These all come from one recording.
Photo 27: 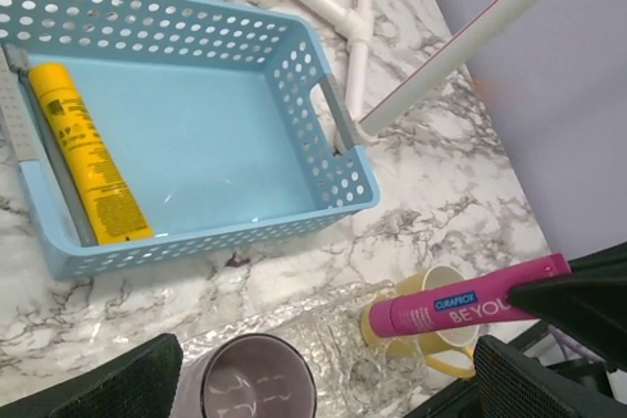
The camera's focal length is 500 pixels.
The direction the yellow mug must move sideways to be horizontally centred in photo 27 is left.
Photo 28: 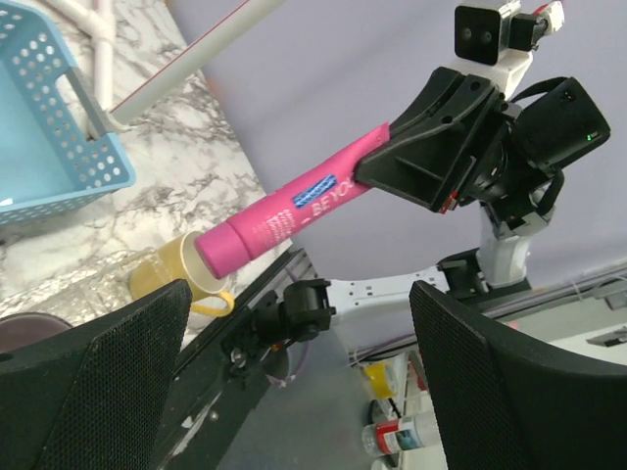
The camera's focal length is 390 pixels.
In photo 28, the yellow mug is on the left.
